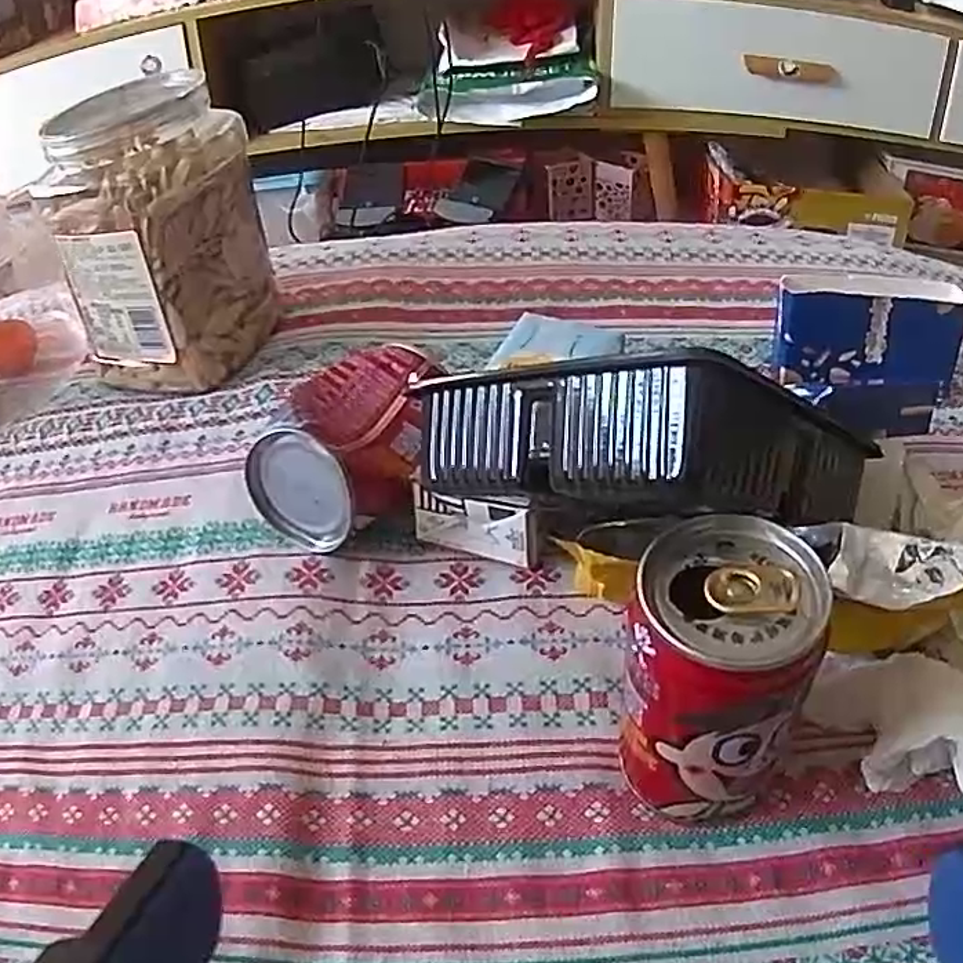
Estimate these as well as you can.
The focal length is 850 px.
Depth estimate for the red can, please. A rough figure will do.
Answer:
Roughly 7 inches.
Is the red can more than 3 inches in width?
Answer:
No.
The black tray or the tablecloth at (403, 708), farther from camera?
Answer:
The tablecloth.
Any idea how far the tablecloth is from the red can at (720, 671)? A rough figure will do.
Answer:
Roughly 5 inches.
